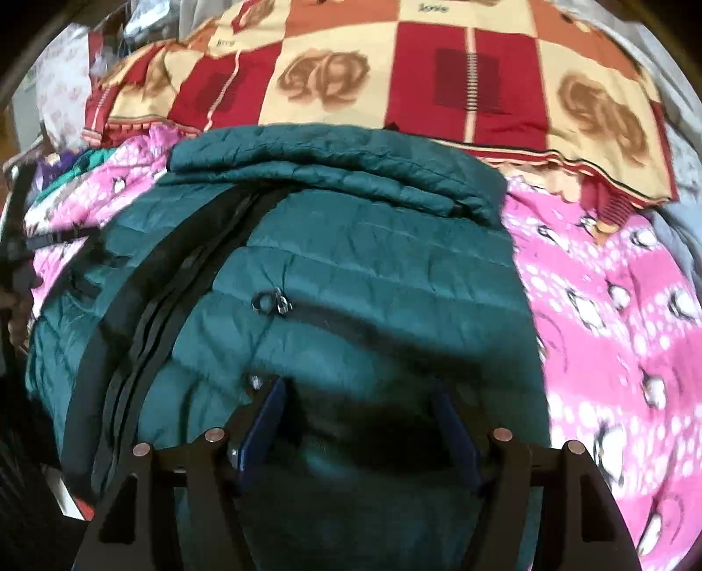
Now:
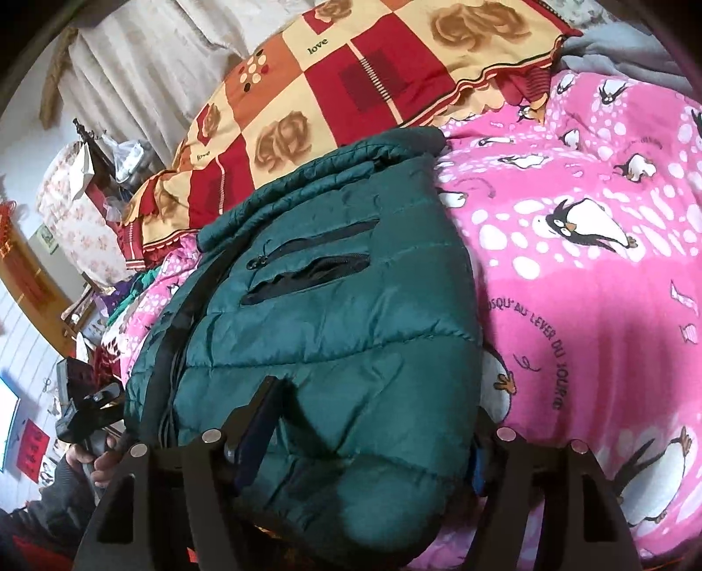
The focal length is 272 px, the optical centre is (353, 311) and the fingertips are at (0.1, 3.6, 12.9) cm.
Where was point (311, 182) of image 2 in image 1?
[363, 173]
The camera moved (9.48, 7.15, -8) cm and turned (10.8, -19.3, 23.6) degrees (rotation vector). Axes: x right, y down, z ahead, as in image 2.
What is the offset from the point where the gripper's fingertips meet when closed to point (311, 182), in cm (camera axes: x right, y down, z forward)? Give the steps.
In image 1: (363, 173)
Lens distortion: small
Corrected for the turn = (363, 173) rotated by (-10.8, 19.3, -23.6) degrees = (407, 217)
Parallax in x = 407 - 311 = 96 px
Pixels from centre = 407 - 353 = 54 px
Depth = (focal length * move right - pixels from centre * move ahead) / parallax = (272 * 9.48 - 54 * (-8)) / 96 = (2578.56 - (-432)) / 96 = 3010.56 / 96 = 31.4 cm
Right of the camera: about -5.4 cm
Down from the camera: about -16.4 cm
Offset = (right, down, depth) - fingertips = (-5.4, -16.4, 31.4) - (0.1, 3.6, 12.9) = (-5.5, -20.0, 18.5) cm
Is that point where the fingertips would close? no
